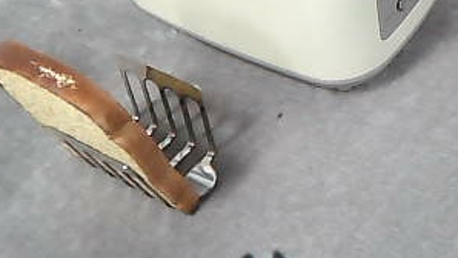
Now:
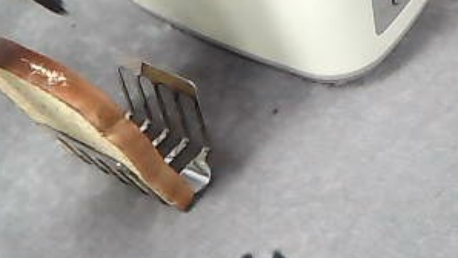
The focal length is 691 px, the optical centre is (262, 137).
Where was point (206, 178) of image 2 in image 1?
[211, 182]
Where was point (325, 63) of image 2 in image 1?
[329, 68]
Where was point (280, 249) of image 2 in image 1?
[281, 250]
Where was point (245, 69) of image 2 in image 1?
[249, 74]
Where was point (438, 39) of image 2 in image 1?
[442, 45]
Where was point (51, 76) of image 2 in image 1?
[60, 78]
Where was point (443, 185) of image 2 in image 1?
[447, 189]
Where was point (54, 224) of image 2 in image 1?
[59, 227]
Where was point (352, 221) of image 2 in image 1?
[356, 225]
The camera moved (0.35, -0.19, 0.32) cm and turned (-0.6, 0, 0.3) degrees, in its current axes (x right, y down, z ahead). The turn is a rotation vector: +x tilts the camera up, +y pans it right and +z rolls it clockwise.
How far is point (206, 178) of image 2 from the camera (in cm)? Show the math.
Same point in image 1: (211, 182)
Lens distortion: small
With the camera's turn undone = (211, 182) rotated by (0.6, 0, -0.3) degrees = (211, 175)
Disparity in x = 211 − 206 = 5 px, too small to triangulate
Depth ≈ 47.8 cm
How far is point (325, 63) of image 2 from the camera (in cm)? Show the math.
Same point in image 1: (329, 68)
Lens distortion: small
With the camera's turn undone = (329, 68) rotated by (0.6, 0, -0.3) degrees = (329, 60)
Disparity in x = 329 − 325 = 4 px, too small to triangulate
Depth ≈ 46.8 cm
